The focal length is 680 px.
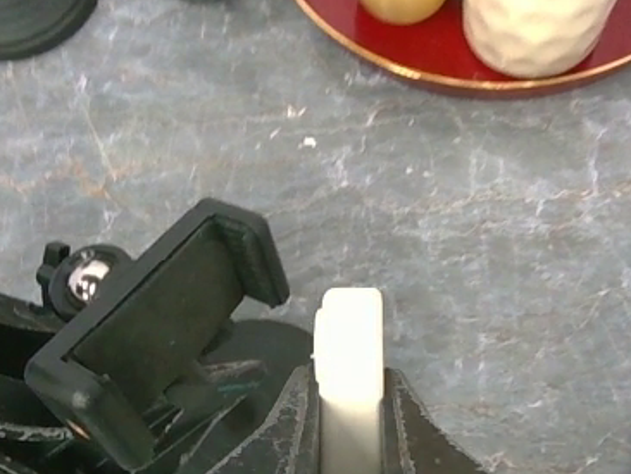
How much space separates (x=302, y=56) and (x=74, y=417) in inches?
12.62

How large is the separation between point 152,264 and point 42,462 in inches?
2.78

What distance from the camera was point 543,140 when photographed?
0.40m

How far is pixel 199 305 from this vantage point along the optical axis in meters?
0.20

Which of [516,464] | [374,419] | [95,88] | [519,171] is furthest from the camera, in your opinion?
[95,88]

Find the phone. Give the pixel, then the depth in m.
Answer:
[350,331], 0.126 m

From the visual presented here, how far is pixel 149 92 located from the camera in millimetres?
451

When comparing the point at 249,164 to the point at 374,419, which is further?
the point at 249,164

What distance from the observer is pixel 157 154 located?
1.416ft

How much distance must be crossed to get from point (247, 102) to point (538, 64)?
7.03 inches

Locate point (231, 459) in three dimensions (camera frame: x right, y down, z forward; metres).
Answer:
(-0.012, 0.031, 0.093)

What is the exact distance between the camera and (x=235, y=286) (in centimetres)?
20.9

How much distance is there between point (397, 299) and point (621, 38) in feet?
0.70

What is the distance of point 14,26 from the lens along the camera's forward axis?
468 mm

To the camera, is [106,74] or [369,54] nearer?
[369,54]

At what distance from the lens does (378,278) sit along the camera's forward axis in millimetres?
377

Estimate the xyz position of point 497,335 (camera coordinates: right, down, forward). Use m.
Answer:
(0.098, 0.053, 0.355)

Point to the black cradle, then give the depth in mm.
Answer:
(159, 326), 187 mm

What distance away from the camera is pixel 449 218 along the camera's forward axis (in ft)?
1.26
